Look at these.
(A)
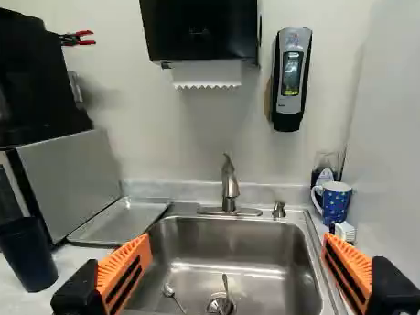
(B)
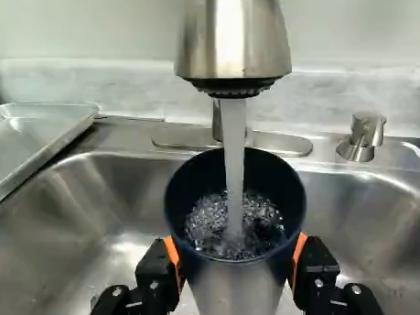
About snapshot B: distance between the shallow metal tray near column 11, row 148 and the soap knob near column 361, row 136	22 in
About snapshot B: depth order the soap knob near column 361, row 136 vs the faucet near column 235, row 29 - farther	The soap knob
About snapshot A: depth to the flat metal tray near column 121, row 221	32 in
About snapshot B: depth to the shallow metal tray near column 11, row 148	14 in
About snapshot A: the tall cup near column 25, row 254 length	7 in
